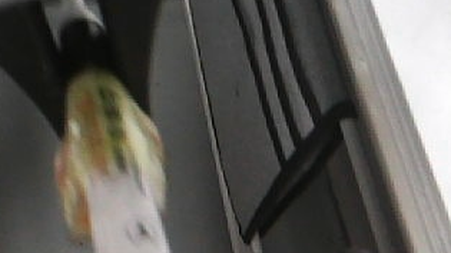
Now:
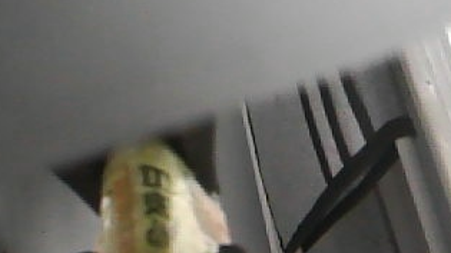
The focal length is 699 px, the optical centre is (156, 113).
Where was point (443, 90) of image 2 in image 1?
[373, 65]
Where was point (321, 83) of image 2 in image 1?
[275, 74]
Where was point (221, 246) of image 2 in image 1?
moved
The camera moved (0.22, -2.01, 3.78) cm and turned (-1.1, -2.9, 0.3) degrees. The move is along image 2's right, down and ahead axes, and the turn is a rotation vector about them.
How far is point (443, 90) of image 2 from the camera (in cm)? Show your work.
Match in image 1: (373, 65)
Lens distortion: small
Without the rotation = (373, 65) rotated by (1.1, 2.9, -0.3) degrees = (413, 49)
Parallax in y = 49 - 90 = -41 px
Pixels from centre = 49 - 113 = -64 px
Depth = (focal length · move down - pixels from centre · move ahead) / parallax = (699 · (-2.01) - (-64) · 3.78) / (-41) = (-1404.99 - (-241.92)) / (-41) = -1163.07 / (-41) = 28.4 cm
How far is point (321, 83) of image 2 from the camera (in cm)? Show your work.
Match in image 1: (275, 74)
Lens distortion: small
Without the rotation = (275, 74) rotated by (1.1, 2.9, -0.3) degrees = (312, 59)
Parallax in y = 59 - 83 = -24 px
Pixels from centre = 59 - 113 = -54 px
Depth = (focal length · move down - pixels from centre · move ahead) / parallax = (699 · (-2.01) - (-54) · 3.78) / (-24) = (-1404.99 - (-204.12)) / (-24) = -1200.87 / (-24) = 50.0 cm
